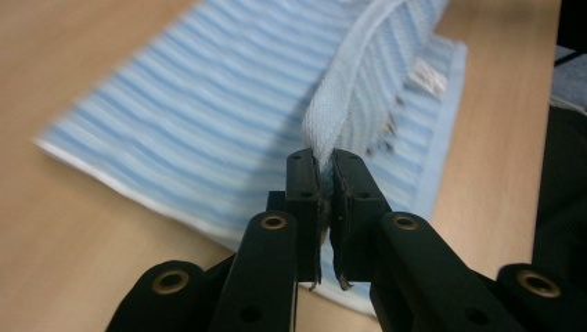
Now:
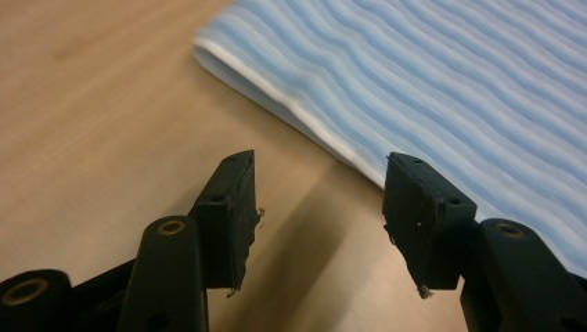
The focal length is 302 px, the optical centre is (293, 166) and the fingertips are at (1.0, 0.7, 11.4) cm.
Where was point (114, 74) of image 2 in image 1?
out of view
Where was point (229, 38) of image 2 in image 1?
[61, 138]
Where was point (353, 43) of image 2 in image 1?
[164, 120]
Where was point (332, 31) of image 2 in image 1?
[147, 114]
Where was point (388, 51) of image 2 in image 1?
[193, 121]
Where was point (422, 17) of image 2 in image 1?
[225, 89]
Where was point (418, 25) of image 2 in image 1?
[221, 96]
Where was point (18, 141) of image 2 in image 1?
out of view
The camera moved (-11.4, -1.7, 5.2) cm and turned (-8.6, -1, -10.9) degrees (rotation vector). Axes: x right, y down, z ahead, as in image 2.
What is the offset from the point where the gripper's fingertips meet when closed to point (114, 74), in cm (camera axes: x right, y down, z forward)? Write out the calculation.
In image 1: out of view, so can't triangulate
Depth by eye ≈ 14.1 cm
Right of the camera ≈ -8.5 cm
Down from the camera ≈ -4.4 cm
From the fingertips = (right, down, depth) − fingertips = (-8.5, -4.4, 14.1) − (1.0, 0.7, 11.4) = (-9.5, -5.1, 2.7) cm
If I closed now, would that point be between the fingertips? no
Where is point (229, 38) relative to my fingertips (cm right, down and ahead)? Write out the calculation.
In image 1: (61, 138)
Lens distortion: small
Corrected for the turn = (61, 138) rotated by (8.6, 1, 10.9) degrees = (75, 48)
Shift in x = 75 − 229 = -154 px
Pixels from centre = 75 − 293 = -218 px
Depth = (focal length × move right − pixels from centre × move ahead) / shift = (302 × (-11.4) − (-218) × 5.2) / (-154) = (-3442.8 − (-1133.6)) / (-154) = -2309.2 / (-154) = 15.0 cm
Right of the camera = (x − centre x) × depth / focal length = (229 − 293) × 15.0 / 302 = -3.2 cm
Down from the camera = (y − centre y) × depth / focal length = (38 − 166) × 15.0 / 302 = -6.4 cm
From the fingertips = (right, down, depth) − fingertips = (-3.2, -6.4, 15.0) − (1.0, 0.7, 11.4) = (-4.2, -7.1, 3.6) cm
If I closed now, would that point be between the fingertips? no
